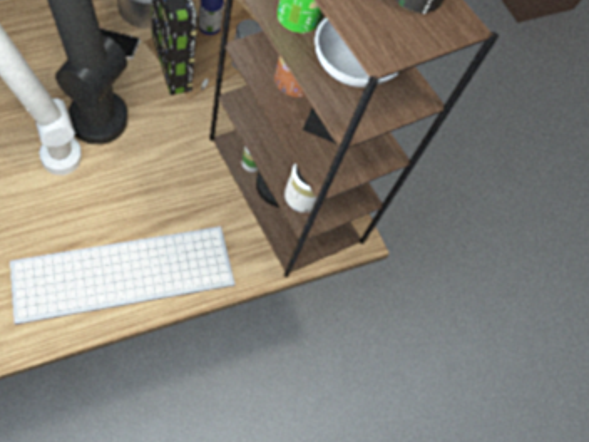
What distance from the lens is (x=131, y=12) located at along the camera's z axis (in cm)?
158.5

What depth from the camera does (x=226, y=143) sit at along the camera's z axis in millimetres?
1521

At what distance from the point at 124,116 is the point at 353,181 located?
1.954 ft

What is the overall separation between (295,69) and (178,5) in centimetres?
44.2

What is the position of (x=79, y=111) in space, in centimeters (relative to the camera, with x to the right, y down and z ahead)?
(-46.9, -23.8, 142.9)

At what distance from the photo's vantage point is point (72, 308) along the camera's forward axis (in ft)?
4.232

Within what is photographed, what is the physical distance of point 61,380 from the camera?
76.40 inches

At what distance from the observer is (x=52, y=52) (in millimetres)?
1554

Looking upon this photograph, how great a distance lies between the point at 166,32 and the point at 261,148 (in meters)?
0.341

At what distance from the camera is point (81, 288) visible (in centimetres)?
130.9

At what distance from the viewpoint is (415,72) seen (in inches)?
41.84

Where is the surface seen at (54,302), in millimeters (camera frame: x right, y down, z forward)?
(-465, 159, 1288)

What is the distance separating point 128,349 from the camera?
6.612 ft

